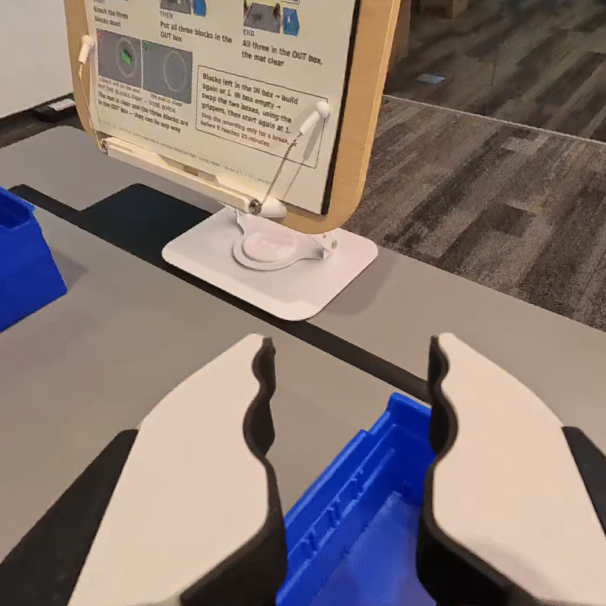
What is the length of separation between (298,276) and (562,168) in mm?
2123

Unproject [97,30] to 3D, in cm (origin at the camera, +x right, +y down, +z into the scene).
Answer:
(-17.6, -23.5, 47.9)

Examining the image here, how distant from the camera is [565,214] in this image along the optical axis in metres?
1.876

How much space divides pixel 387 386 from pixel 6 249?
38.3cm

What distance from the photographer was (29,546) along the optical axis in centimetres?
7.1

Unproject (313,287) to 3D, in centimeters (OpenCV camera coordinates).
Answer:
(1.6, -1.1, 52.5)

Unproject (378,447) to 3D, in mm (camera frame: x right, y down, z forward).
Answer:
(50, 95, 284)

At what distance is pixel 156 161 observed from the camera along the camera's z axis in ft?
1.511

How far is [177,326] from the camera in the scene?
50.2 cm

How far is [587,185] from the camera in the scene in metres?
2.027

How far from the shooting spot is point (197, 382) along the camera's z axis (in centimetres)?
10.9

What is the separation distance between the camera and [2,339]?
0.512m

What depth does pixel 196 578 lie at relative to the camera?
0.206ft

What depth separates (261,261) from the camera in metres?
0.559
